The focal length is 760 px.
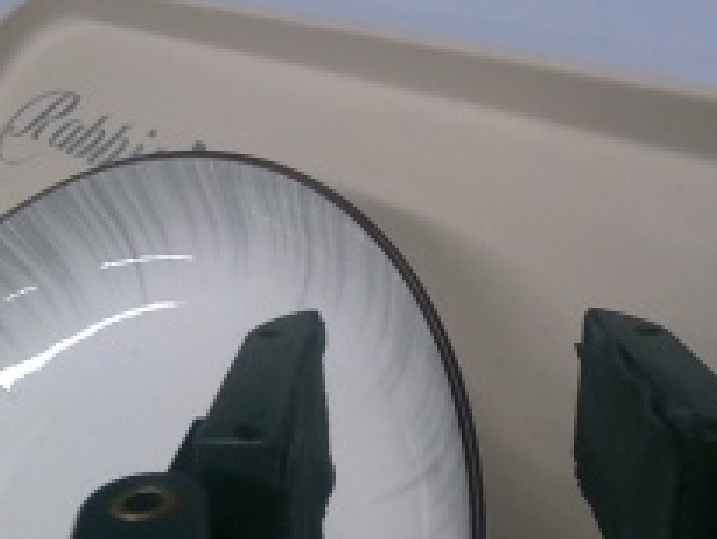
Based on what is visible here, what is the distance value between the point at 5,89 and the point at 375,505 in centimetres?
23.1

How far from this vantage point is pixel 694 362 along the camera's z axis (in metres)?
0.081

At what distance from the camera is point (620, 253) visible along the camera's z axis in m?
0.148

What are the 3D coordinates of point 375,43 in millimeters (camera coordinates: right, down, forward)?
(5, -56, 194)

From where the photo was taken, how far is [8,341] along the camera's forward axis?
0.655 feet

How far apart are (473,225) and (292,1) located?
0.367 feet

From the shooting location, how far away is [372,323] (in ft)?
0.503

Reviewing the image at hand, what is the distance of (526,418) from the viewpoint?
0.141m

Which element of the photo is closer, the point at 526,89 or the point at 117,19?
the point at 526,89

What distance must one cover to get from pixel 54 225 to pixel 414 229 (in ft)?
0.296

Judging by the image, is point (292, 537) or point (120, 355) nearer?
point (292, 537)

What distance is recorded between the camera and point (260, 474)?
70mm

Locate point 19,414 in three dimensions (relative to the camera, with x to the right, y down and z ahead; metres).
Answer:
(-0.088, 0.038, 0.199)

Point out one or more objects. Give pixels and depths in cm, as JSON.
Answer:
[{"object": "plate", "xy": [82, 432], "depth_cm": 19.0}]

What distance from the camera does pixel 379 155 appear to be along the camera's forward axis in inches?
7.46

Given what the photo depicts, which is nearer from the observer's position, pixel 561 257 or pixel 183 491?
pixel 183 491

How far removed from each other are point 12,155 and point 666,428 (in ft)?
0.837

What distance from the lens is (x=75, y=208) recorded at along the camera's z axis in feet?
0.624
